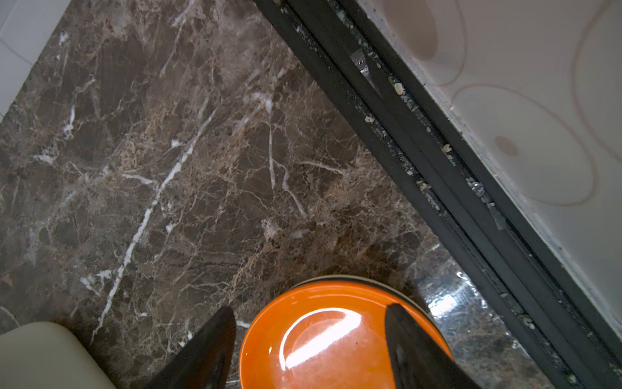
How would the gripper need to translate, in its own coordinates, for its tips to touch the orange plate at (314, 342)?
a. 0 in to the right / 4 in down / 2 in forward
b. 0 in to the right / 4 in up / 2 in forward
a.

